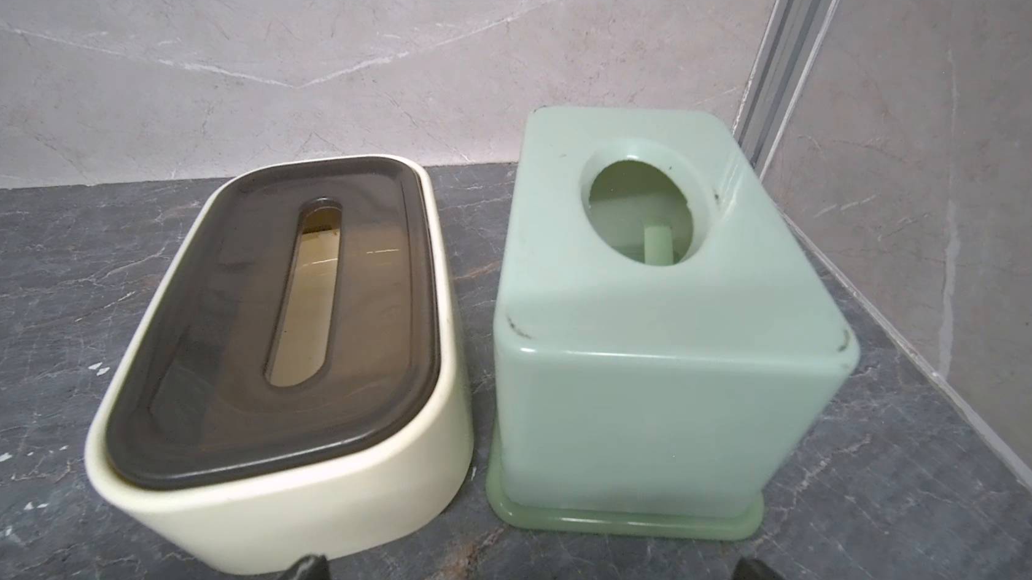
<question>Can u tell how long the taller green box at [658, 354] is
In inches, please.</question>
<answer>7.9 inches</answer>
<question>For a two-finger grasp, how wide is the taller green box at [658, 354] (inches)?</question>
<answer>4.1 inches</answer>
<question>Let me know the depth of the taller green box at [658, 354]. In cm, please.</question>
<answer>11.5 centimeters</answer>
